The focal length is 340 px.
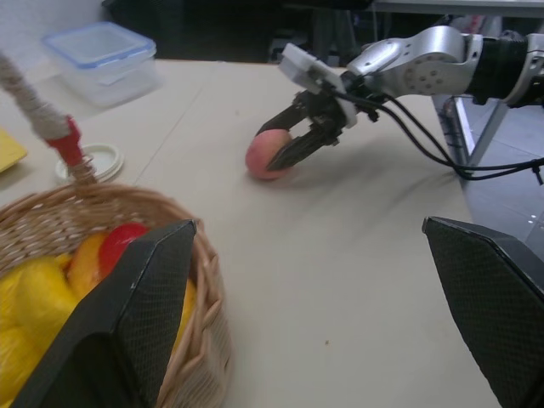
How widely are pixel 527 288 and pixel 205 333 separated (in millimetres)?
144

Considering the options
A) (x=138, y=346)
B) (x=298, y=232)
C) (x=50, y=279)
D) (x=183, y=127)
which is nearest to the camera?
(x=138, y=346)

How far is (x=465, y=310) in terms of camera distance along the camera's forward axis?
8.3 centimetres

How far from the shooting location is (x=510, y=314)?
0.066 metres

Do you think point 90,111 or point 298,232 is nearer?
point 298,232

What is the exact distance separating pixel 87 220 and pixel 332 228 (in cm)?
23.2

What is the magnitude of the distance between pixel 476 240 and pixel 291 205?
302 mm

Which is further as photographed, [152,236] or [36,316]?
[36,316]

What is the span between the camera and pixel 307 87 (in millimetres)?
344

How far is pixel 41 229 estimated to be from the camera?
0.269 metres

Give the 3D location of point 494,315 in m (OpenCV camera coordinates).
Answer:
(0.048, 0.024, 0.071)

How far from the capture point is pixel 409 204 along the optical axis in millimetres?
374

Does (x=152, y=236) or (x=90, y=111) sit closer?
(x=152, y=236)

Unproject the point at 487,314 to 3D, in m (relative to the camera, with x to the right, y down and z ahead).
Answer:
(0.048, 0.025, 0.074)

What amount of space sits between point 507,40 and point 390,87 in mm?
115

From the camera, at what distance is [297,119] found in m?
0.403

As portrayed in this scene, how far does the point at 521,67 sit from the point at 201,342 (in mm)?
381

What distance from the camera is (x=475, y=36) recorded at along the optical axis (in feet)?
1.084

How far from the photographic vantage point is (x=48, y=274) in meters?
0.241

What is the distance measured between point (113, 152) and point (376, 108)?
0.347m

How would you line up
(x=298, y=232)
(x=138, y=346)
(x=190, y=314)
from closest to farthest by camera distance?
1. (x=138, y=346)
2. (x=190, y=314)
3. (x=298, y=232)

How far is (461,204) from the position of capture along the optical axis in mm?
374

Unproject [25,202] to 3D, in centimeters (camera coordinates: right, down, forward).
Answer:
(-19.0, -0.2, 25.5)
